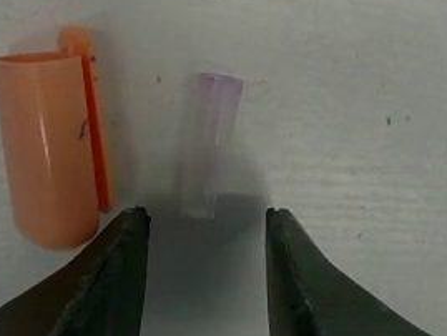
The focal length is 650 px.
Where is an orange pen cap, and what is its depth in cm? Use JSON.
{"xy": [52, 147], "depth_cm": 12.6}
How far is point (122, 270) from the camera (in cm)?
11.4
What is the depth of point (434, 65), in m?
0.159
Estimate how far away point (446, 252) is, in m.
0.169
